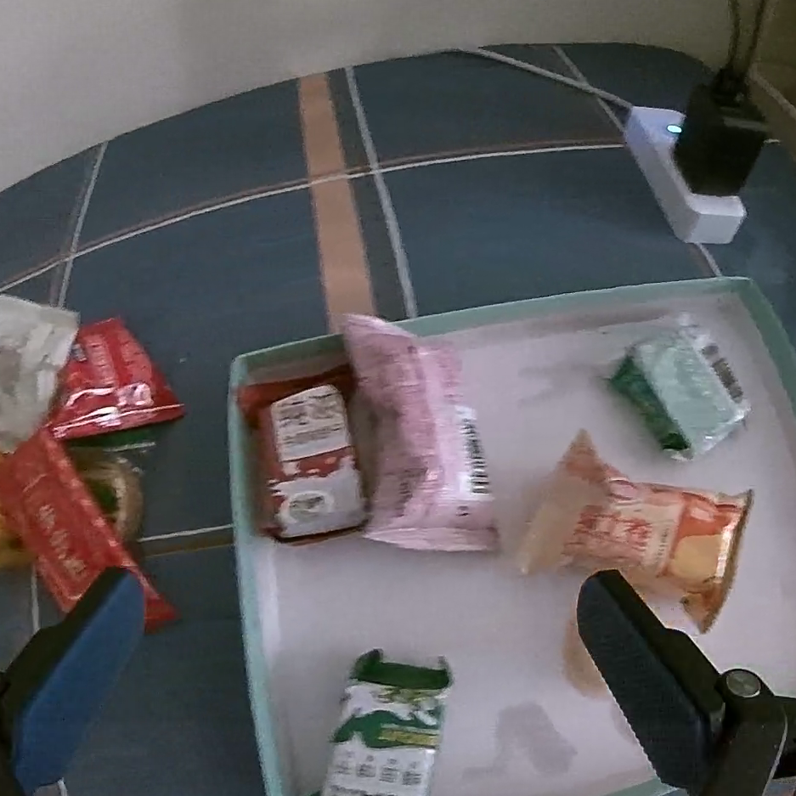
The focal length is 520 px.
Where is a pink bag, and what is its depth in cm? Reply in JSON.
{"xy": [420, 431], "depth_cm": 20.1}
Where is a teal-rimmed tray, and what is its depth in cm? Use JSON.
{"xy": [262, 669], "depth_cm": 20.3}
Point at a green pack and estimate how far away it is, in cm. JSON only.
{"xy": [682, 393], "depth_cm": 20.6}
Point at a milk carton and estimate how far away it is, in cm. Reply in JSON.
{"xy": [390, 736], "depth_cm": 17.4}
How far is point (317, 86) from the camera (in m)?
0.39
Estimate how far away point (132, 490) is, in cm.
25.1
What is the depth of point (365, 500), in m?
0.22
